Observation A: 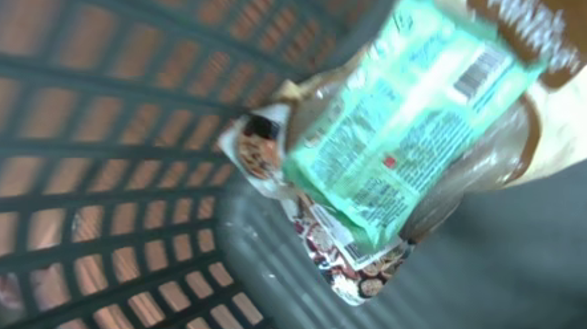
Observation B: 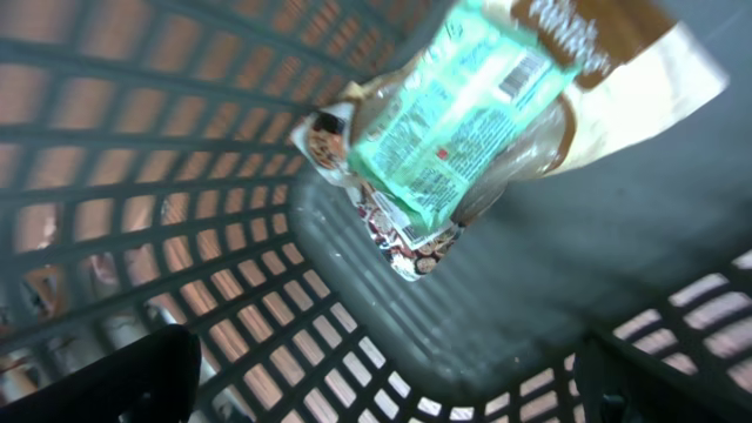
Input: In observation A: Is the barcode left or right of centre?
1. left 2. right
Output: 2
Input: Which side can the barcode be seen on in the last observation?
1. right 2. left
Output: 1
